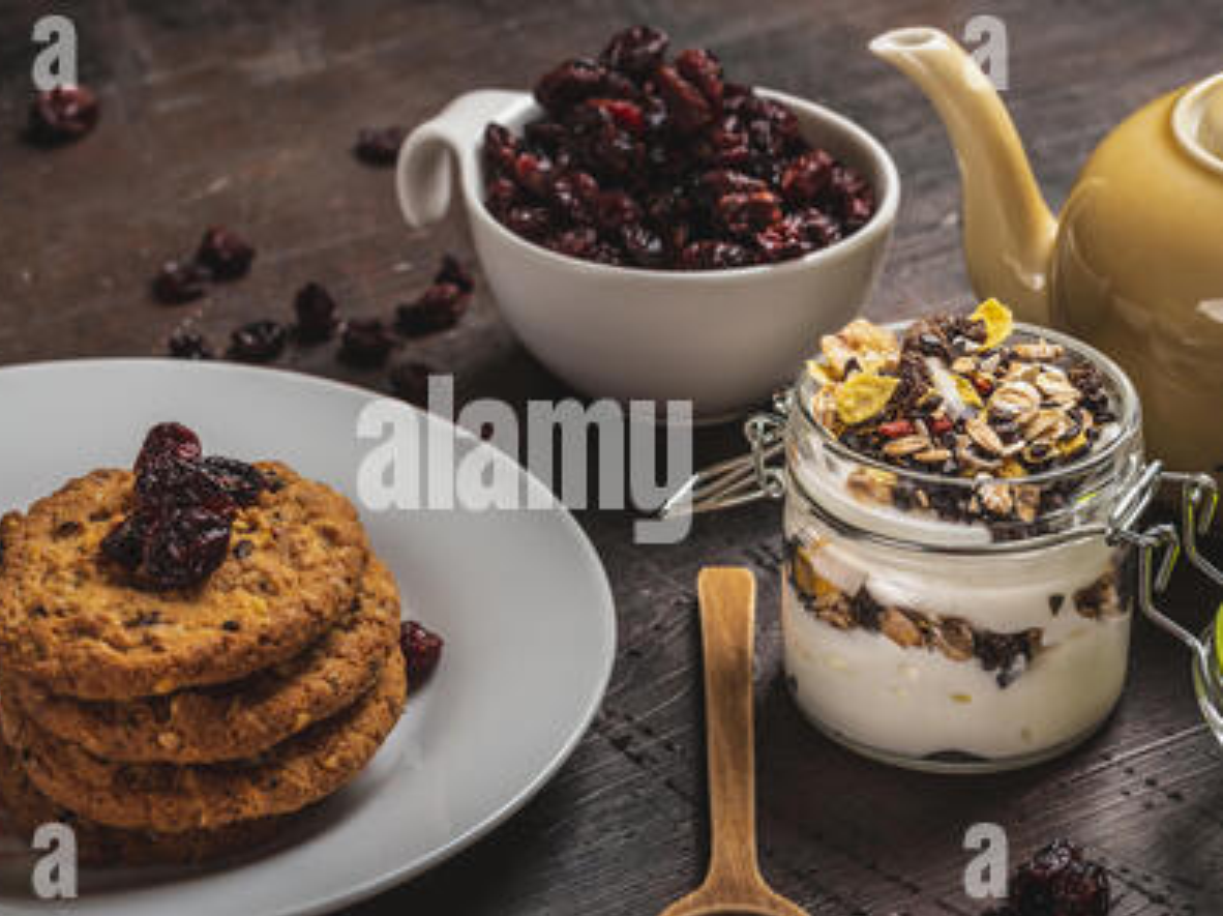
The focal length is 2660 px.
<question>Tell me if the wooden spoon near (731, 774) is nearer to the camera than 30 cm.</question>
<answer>no</answer>
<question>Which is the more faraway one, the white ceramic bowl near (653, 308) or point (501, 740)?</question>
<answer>the white ceramic bowl near (653, 308)</answer>
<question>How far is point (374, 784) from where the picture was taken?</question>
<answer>approx. 58.9 cm</answer>
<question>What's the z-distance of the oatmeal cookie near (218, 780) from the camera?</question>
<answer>approx. 56.2 cm</answer>
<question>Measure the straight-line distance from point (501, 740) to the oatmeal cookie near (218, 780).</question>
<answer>approx. 6.3 cm</answer>
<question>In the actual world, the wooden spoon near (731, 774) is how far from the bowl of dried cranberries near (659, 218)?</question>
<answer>approx. 16.8 cm</answer>
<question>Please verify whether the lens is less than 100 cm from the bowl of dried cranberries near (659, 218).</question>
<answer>yes</answer>
